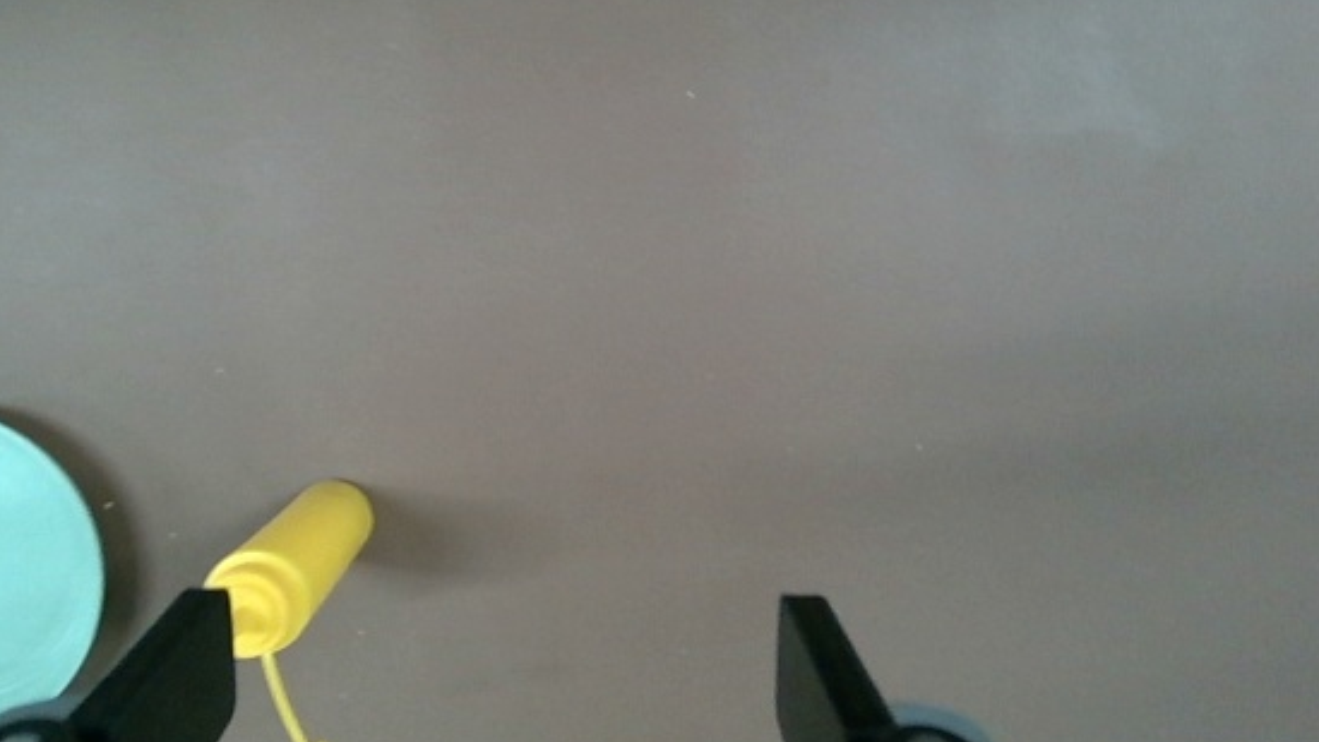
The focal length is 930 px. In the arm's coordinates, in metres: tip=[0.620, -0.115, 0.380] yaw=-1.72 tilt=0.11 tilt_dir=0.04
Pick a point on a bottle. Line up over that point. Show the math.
Bottle: at (284, 572)
Where the gripper would land: (565, 374)
Error right in the image ≈ -0.124 m
Error up in the image ≈ -0.072 m
Image right, in the arm's axes = (cos(yaw), sin(yaw)) = (cos(-1.72), sin(-1.72)) = (-0.149, -0.989)
Image up, in the arm's axes = (-sin(yaw), cos(yaw)) = (0.989, -0.149)
Move = error right × image right + error up × image up = -0.124 × (-0.149, -0.989) + (-0.072) × (0.989, -0.149) = (-0.053, 0.133) m
Target = tip + move = (0.620, -0.115) + (-0.053, 0.133) = (0.567, 0.018) m
Distance to move = √((-0.053)² + 0.133²) = 0.143 m
Lined up already (within 0.02 m)? 0.143 ≥ 0.02, so no
